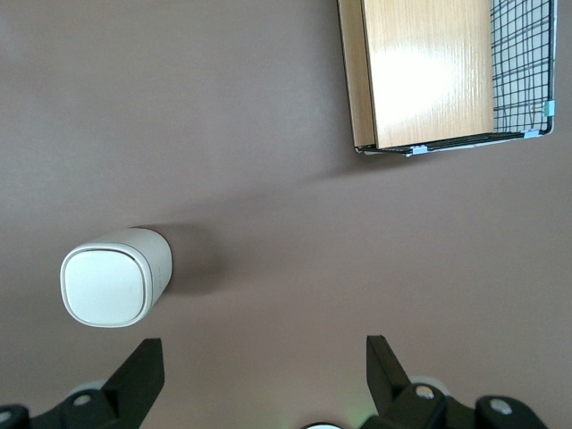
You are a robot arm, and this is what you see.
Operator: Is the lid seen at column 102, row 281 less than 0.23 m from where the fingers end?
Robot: nope
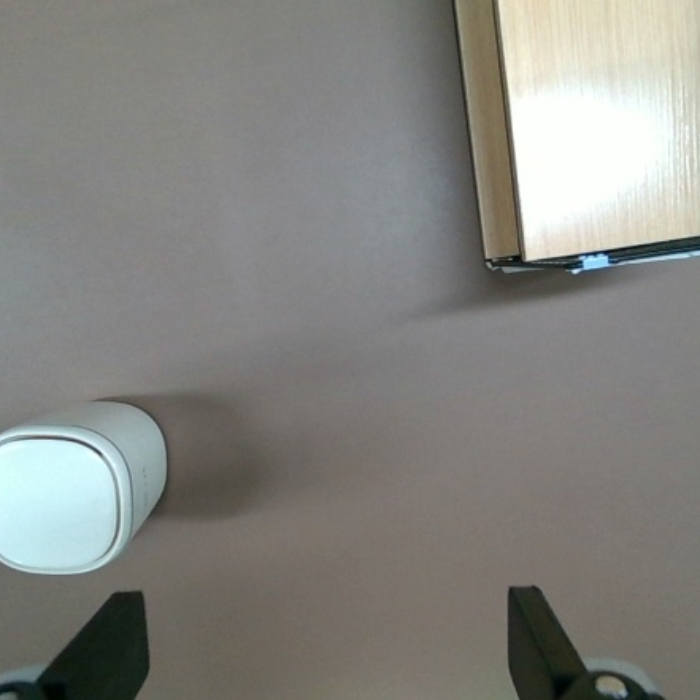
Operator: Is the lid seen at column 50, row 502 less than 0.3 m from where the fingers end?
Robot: nope
